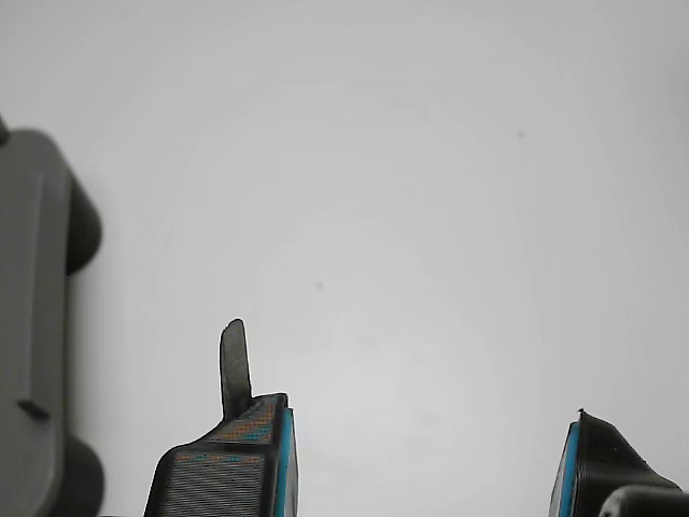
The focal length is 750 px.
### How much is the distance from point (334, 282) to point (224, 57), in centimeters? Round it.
15 centimeters.

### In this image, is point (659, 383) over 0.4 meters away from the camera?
No.

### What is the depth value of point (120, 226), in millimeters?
332 millimeters.

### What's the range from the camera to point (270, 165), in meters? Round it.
0.34 meters.

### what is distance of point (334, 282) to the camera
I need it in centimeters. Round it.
31 centimeters.

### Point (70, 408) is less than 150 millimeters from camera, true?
No.

